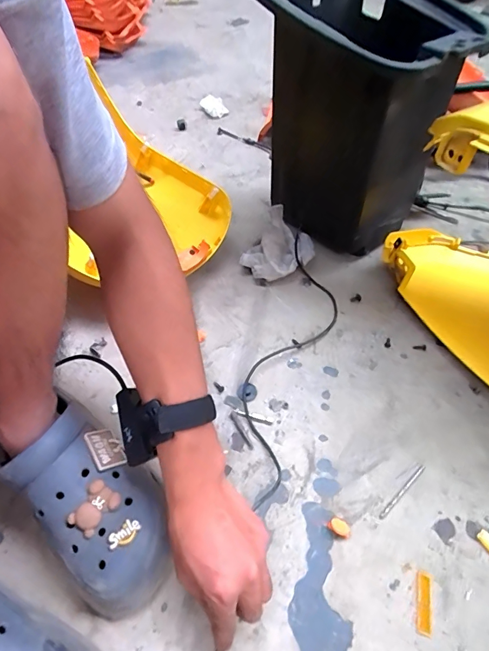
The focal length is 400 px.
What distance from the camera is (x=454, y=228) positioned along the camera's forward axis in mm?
713

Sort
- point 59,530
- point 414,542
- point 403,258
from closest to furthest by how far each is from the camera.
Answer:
1. point 59,530
2. point 414,542
3. point 403,258

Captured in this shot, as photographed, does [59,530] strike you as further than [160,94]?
No

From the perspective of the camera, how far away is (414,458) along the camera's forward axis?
0.469 meters

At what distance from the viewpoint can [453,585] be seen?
0.397m

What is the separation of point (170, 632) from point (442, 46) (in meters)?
0.645

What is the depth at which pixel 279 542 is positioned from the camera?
418mm

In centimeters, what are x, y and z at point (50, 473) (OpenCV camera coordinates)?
(-18.2, 13.8, 37.8)

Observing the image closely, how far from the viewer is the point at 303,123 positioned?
555 mm

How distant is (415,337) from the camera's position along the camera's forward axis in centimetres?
56.5

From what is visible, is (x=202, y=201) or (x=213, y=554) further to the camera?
(x=202, y=201)

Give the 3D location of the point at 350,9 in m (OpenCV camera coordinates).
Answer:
(0.158, -0.471, 0.571)

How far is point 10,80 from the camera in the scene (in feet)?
0.538

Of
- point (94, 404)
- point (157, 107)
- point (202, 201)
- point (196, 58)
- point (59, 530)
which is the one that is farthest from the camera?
point (196, 58)

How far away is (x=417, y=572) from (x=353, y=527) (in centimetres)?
6.6

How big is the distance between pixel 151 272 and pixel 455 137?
36.9 cm

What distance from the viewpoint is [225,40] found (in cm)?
127.5

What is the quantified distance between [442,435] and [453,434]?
0.042ft

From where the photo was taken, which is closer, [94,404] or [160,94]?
[94,404]

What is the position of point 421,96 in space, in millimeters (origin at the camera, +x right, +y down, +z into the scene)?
(198, -258, 438)

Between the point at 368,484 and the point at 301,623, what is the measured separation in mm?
148

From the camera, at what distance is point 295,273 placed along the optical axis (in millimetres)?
642

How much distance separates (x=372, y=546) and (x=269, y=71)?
44.50 inches
